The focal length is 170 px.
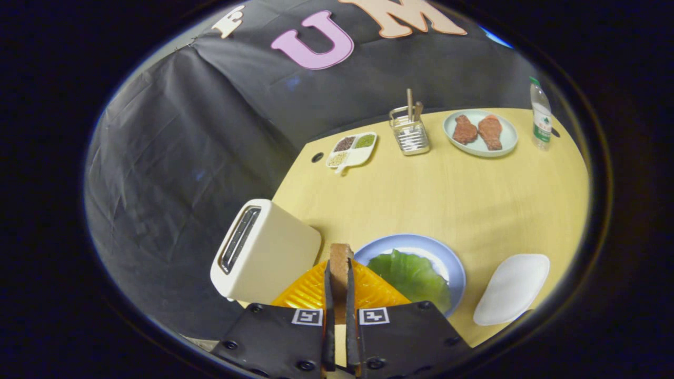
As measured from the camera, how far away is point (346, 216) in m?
0.382

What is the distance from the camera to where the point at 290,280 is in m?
0.281

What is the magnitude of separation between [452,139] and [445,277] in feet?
1.079

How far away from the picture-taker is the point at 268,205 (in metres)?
0.264

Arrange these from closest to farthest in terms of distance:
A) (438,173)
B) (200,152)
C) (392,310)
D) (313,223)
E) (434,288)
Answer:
(392,310), (434,288), (438,173), (313,223), (200,152)

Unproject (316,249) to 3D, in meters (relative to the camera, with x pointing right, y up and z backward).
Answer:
(-0.053, -0.129, -0.345)

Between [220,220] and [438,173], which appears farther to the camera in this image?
[220,220]

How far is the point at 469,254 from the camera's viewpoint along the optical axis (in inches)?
7.64

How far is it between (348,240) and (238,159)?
0.688 metres

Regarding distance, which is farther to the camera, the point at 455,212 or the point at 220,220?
the point at 220,220

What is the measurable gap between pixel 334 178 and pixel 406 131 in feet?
0.823

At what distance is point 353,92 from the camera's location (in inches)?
22.69

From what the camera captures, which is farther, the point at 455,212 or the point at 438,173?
the point at 438,173

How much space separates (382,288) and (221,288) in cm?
25.5

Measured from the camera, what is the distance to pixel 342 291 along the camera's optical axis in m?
0.103

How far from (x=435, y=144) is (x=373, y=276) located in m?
0.402

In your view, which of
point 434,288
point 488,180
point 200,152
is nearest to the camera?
point 434,288

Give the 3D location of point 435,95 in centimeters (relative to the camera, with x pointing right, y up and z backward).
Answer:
(34.2, 42.3, -45.8)

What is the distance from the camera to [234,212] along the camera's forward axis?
68.4cm

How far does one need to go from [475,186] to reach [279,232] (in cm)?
37.2

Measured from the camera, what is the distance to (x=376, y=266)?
0.830ft

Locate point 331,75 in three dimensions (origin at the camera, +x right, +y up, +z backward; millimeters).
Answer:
(-39, 552, -522)

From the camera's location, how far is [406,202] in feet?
1.059
